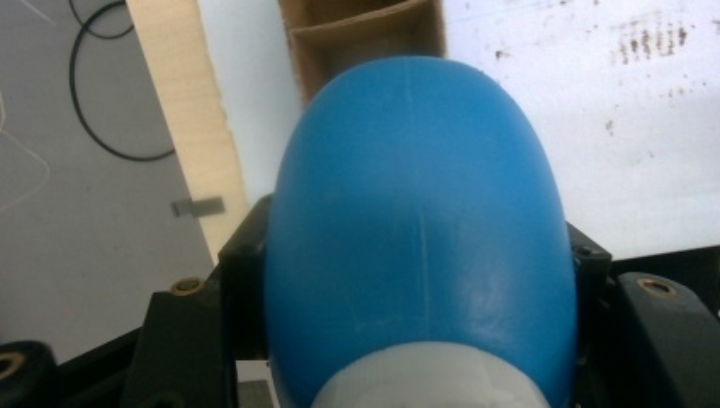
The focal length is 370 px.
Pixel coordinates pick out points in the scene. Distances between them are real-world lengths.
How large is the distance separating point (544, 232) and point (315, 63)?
0.880ft

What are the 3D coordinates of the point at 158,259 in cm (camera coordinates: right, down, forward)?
(-66.7, 18.1, 121.4)

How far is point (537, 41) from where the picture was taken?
37.7 centimetres

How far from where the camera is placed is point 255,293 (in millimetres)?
79

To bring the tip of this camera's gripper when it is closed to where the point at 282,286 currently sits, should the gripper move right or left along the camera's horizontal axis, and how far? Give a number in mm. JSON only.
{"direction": "left", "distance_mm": 25}

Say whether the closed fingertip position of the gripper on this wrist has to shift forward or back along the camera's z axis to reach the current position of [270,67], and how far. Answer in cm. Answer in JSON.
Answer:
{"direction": "forward", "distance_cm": 29.0}

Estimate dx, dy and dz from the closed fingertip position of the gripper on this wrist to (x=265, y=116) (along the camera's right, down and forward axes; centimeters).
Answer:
(-11.7, -10.7, 30.6)

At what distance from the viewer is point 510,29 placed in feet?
1.23

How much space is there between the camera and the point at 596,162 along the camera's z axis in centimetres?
40.8

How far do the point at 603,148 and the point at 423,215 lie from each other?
1.403 ft

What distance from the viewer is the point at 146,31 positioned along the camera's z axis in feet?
1.35

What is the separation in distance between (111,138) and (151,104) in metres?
0.18

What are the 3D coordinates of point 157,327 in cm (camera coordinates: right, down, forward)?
(-3.5, 2.1, 6.2)

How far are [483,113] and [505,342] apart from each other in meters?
0.04

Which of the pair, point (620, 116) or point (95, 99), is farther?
point (95, 99)

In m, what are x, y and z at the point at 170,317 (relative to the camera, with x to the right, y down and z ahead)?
(-0.033, 0.020, 0.065)

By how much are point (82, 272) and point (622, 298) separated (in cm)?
155.9

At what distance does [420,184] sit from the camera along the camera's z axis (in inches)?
2.70

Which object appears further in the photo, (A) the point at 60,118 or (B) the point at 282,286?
(A) the point at 60,118

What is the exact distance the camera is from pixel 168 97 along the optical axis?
1.420 feet

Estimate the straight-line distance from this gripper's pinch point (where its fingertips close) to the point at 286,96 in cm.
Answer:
33.6

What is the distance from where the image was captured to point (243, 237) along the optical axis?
0.08 meters

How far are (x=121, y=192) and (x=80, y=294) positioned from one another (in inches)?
17.02

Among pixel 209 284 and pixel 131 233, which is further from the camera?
pixel 131 233

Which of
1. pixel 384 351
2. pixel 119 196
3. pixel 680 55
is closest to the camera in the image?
pixel 384 351

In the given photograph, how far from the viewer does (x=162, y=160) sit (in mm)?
1113

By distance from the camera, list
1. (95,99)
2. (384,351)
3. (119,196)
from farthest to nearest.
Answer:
(119,196) → (95,99) → (384,351)
